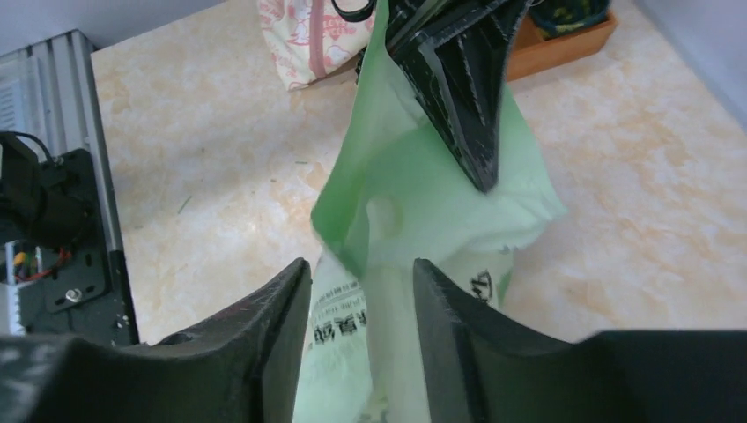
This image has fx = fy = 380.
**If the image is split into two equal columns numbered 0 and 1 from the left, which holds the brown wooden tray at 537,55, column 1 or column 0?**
Column 1.

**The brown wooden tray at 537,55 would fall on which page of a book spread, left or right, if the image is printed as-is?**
Right.

